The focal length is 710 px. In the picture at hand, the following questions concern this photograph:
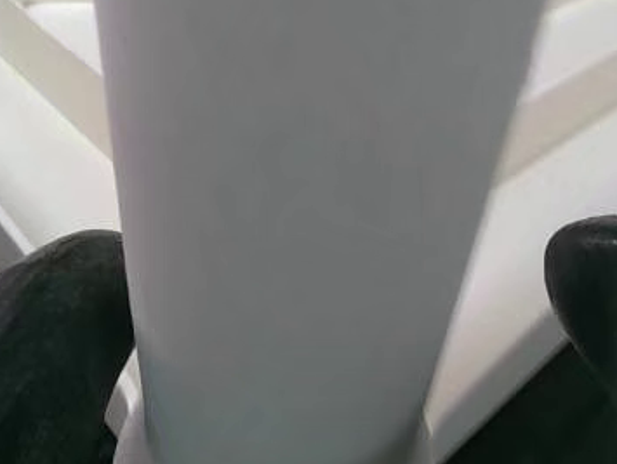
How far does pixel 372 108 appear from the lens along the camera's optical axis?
5.4 centimetres

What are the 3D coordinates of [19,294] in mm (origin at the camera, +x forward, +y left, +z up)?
(72, 29, -6)

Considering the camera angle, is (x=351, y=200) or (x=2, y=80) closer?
(x=351, y=200)

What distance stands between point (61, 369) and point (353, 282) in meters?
0.029

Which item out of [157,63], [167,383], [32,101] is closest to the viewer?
[157,63]

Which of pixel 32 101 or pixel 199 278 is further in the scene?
pixel 32 101

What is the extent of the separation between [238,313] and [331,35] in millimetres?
26

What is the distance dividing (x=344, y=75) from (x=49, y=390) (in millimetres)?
40

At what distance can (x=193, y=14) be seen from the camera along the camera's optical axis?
0.051 meters

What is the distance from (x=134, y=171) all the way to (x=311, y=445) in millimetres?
34

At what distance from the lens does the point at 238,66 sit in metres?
0.052

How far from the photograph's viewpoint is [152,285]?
0.223ft

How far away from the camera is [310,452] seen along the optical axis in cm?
7.6

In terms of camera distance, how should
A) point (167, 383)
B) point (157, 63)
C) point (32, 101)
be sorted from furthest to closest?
1. point (32, 101)
2. point (167, 383)
3. point (157, 63)

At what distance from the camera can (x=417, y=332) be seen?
7.5cm

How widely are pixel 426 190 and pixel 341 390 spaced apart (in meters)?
0.024

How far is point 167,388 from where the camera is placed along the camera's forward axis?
75mm

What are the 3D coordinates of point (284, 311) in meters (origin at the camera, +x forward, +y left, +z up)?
(0.063, 0.002, -0.007)

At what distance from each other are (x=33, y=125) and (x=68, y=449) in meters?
0.200

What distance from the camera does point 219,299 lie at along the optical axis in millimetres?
63

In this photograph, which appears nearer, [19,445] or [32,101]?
[19,445]

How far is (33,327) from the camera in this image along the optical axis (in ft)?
0.222

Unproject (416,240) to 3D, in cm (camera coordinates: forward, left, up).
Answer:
(6.3, -1.0, -0.1)
